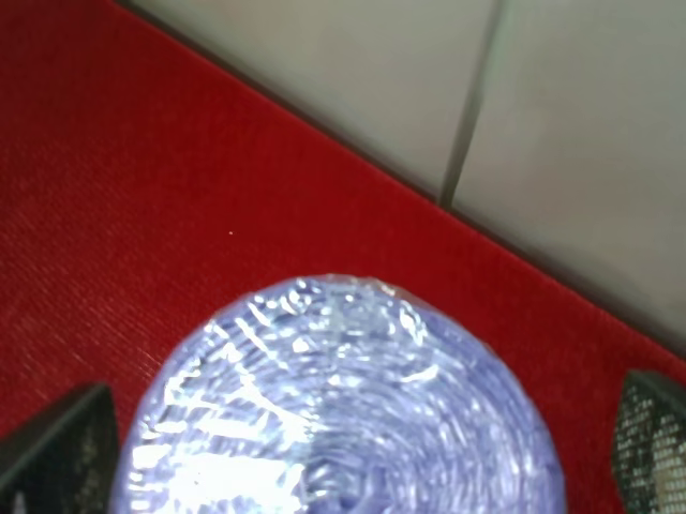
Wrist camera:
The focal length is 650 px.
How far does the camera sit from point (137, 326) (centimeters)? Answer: About 22.2 centimeters from the camera.
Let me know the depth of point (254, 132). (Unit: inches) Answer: It's 10.2 inches away.
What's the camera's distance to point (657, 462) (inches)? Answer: Somewhere near 3.9 inches.
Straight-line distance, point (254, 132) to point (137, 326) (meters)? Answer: Just about 0.088 meters.
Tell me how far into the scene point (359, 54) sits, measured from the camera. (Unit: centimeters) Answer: 23.1 centimeters.
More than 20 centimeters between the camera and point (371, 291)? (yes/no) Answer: no
